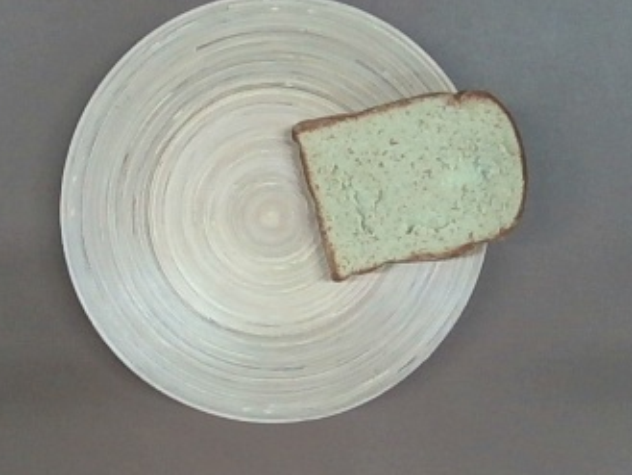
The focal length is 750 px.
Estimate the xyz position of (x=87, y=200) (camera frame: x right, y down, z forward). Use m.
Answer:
(-0.162, -0.026, 0.516)

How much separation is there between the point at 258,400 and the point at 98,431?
5.44 inches

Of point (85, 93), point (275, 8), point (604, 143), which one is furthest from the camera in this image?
point (604, 143)

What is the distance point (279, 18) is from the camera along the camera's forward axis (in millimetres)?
505

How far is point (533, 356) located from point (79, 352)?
35.4 cm

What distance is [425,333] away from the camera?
0.548 meters

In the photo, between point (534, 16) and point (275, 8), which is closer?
point (275, 8)

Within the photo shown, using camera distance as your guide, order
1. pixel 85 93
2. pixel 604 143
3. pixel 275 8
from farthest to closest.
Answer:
pixel 604 143 → pixel 85 93 → pixel 275 8

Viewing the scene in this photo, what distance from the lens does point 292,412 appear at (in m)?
0.549

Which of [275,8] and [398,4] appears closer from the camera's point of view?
[275,8]

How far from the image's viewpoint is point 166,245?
1.792 ft

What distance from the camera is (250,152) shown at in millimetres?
545

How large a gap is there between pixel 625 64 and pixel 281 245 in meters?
0.275

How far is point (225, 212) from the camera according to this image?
0.551m

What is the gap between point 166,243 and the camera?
1.792 ft

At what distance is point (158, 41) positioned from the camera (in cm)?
49.7

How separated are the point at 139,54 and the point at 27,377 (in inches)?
10.49

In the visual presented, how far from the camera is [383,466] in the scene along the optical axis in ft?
1.976

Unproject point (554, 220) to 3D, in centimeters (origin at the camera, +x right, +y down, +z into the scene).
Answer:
(17.5, -1.2, 58.2)

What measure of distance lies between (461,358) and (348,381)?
0.099 m

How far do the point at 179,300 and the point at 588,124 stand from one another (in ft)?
1.066

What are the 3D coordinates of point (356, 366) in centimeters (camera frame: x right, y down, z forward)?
(2.9, 9.6, 55.5)

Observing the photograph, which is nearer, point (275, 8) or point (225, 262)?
point (275, 8)
